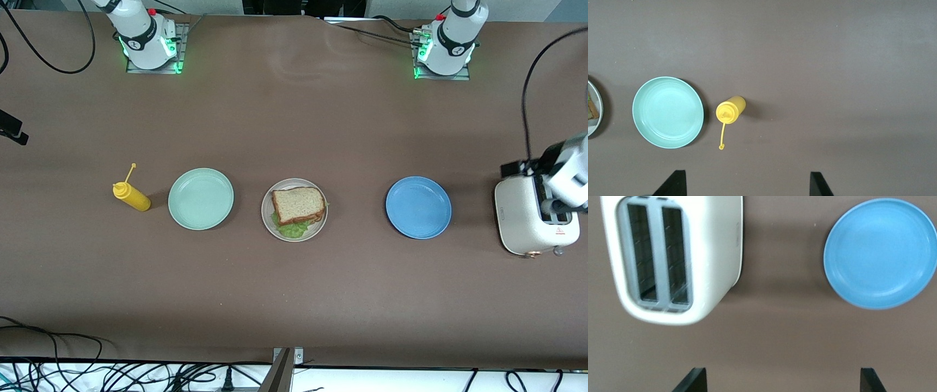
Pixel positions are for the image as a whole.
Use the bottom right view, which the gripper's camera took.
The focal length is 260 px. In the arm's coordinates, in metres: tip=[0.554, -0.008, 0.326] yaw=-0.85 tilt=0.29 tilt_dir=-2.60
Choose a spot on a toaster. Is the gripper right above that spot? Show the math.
Toaster: pixel (670, 238)
Going straight down, the gripper lands at: (804, 242)
Gap right in the picture: about -0.162 m
Gap up in the picture: about 0.045 m
Picture right, in the arm's axes = (cos(yaw), sin(yaw)) = (cos(-0.85), sin(-0.85)) = (0.660, -0.751)
Picture up, in the arm's axes = (-sin(yaw), cos(yaw)) = (0.751, 0.660)
Move = gap right * picture right + gap up * picture up = -0.162 * (0.660, -0.751) + 0.045 * (0.751, 0.660) = (-0.073, 0.151) m
New position = tip + move = (0.554, -0.008) + (-0.073, 0.151) = (0.481, 0.143) m
Distance to move = sqrt((-0.073)^2 + 0.151^2) = 0.168 m
Lined up (within 0.02 m)? 0.168 >= 0.02, so no
